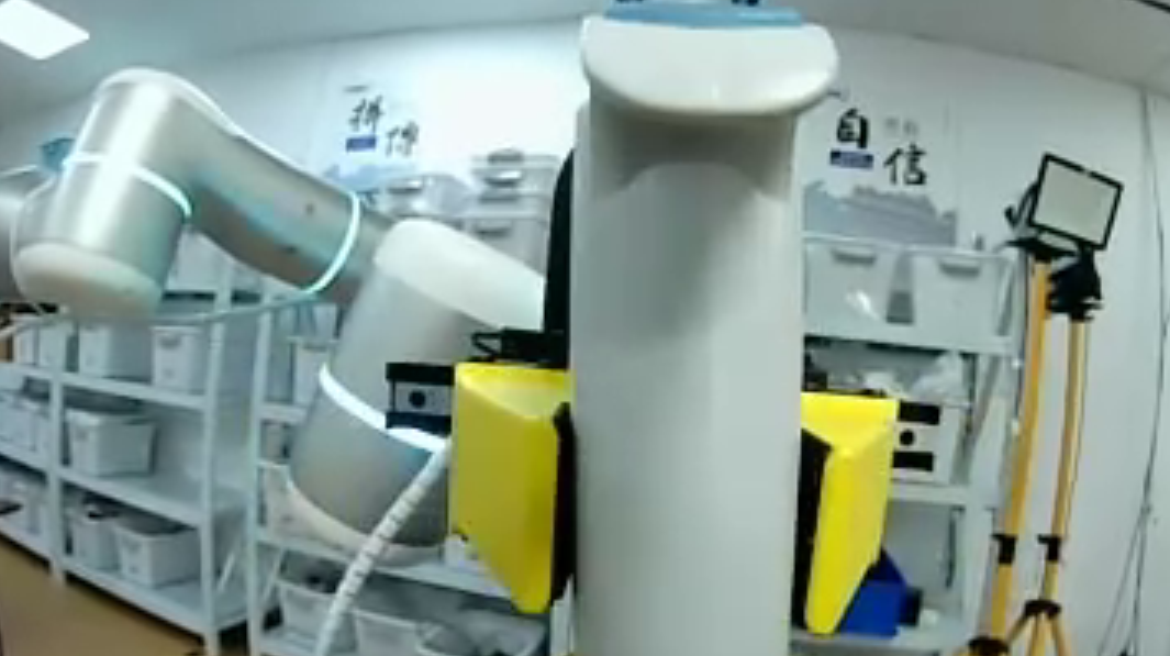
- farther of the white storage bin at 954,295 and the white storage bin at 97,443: the white storage bin at 97,443
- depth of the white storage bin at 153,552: 2174 mm
